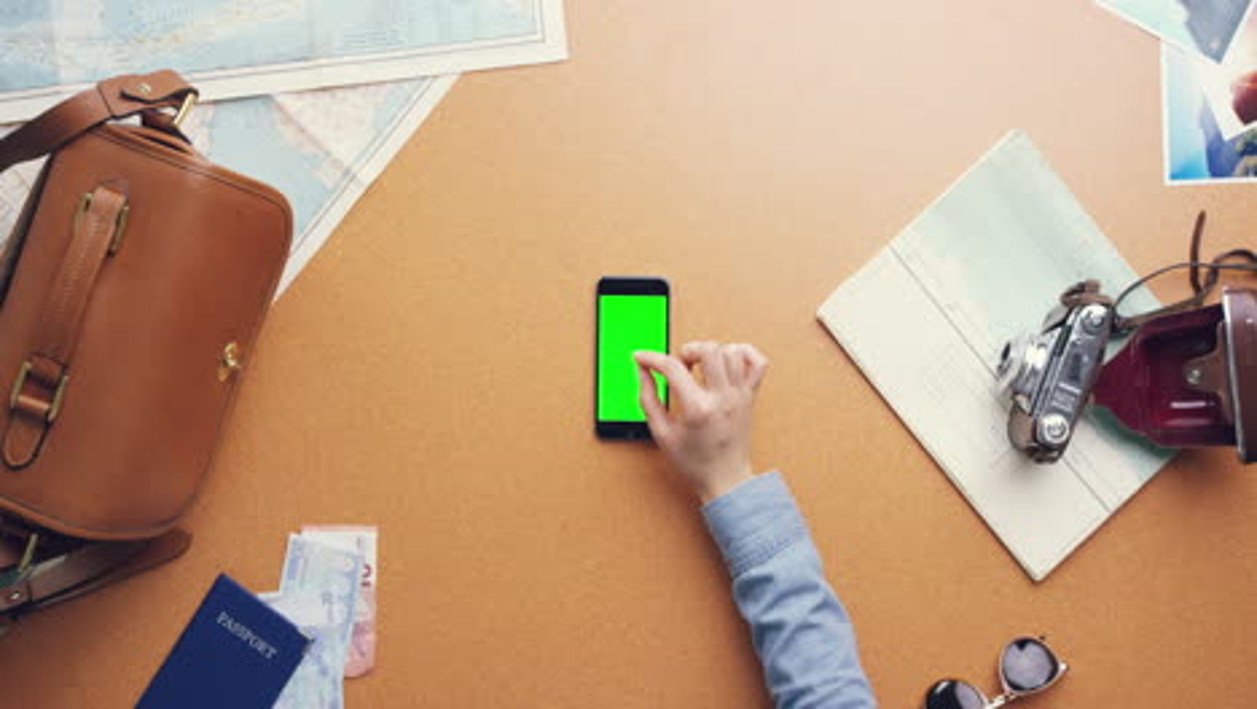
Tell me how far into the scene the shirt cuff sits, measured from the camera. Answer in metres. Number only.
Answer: 0.705
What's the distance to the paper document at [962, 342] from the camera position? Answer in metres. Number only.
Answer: 0.764
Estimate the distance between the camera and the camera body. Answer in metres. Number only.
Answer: 0.708
